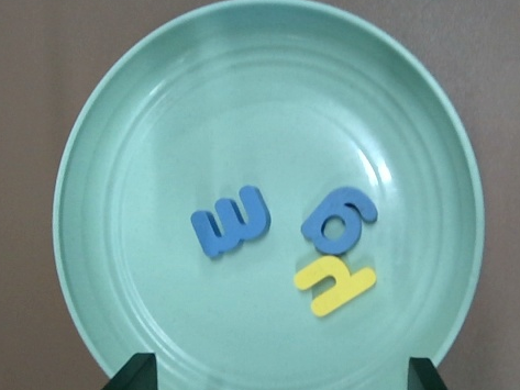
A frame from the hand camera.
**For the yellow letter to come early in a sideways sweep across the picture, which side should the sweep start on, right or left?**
Right.

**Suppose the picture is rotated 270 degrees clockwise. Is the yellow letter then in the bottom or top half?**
Top.

